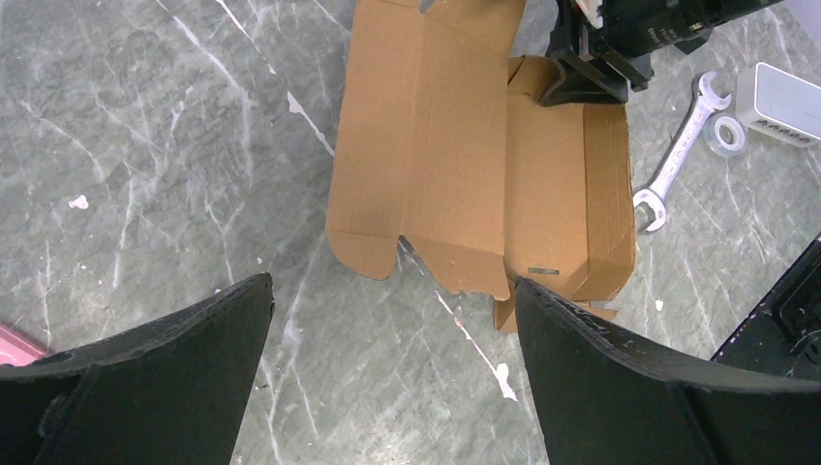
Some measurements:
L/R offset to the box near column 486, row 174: 2.5 inches to the right
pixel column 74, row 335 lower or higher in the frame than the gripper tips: lower
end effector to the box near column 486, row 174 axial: 6.1 inches
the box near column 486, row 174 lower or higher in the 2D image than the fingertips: higher
